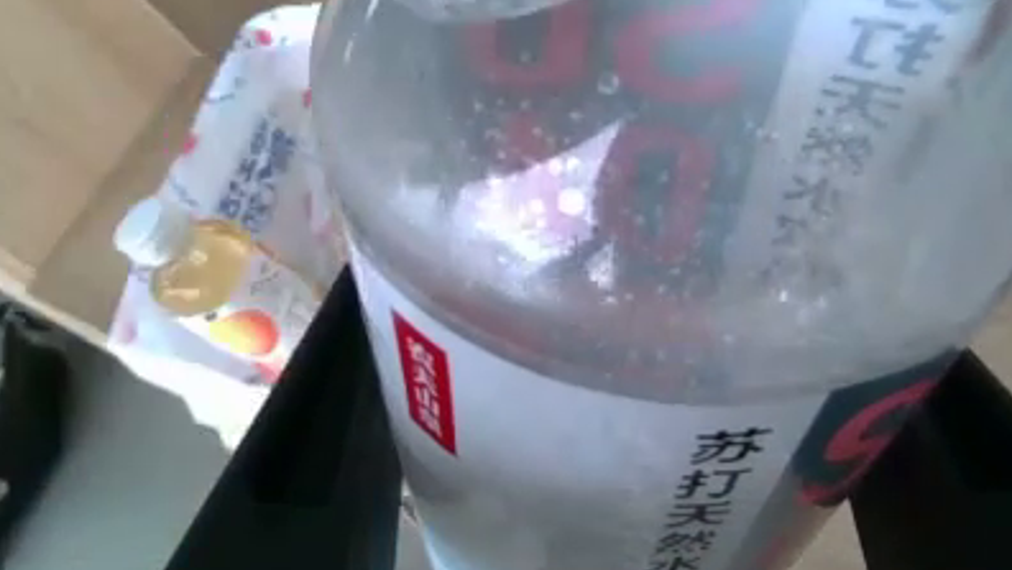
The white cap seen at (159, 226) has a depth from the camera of 48 cm.
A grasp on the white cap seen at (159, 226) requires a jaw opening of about 4 cm.
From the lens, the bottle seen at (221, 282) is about 50 cm away.
